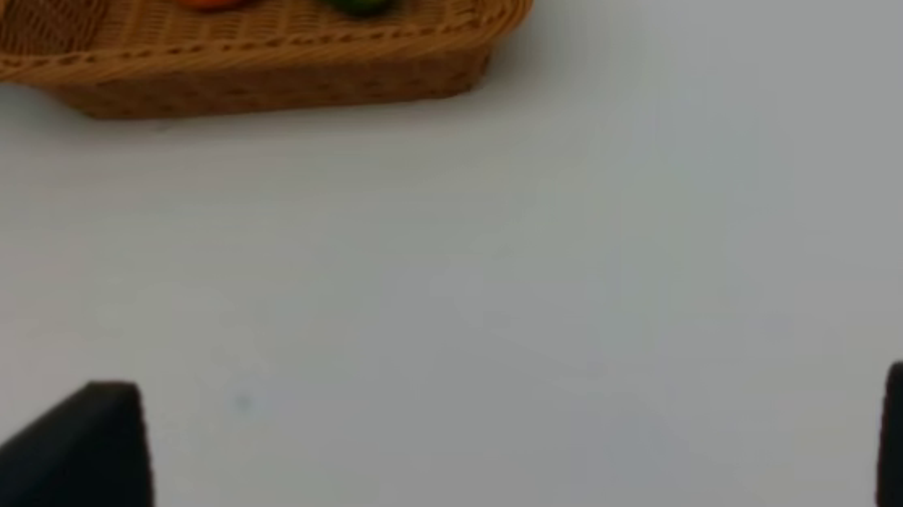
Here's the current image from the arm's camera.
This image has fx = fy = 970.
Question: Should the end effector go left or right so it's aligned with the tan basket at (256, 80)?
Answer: left

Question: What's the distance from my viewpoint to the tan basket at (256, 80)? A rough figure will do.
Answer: about 502 millimeters

